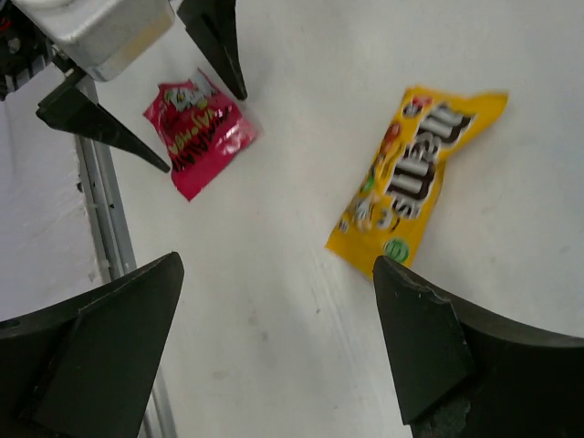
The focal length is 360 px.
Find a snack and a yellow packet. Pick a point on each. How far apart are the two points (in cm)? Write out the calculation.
Snack: at (199, 123), depth ≈ 30.2 cm
Yellow packet: at (384, 221), depth ≈ 22.5 cm
Offset in the image plane ≈ 16.0 cm
Depth offset = 30.2 − 22.5 = 7.7 cm
Distance = √(offset in the image plane² + depth offset²) = √(16.0² + 7.7²) = 17.8 cm
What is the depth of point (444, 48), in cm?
24.5
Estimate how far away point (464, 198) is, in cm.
23.0
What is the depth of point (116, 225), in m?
0.347
